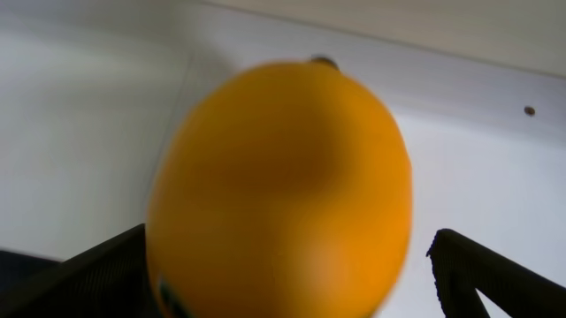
Camera-to-point (x=95, y=32) range? -> ~20.6 cm
Could you estimate how far point (x=17, y=182) is from the camera? -> ~17.1 cm
Range to point (x=523, y=70)? -> ~21.7 cm
What's the z-distance of point (x=465, y=42) from the camera? -> ~20.4 cm
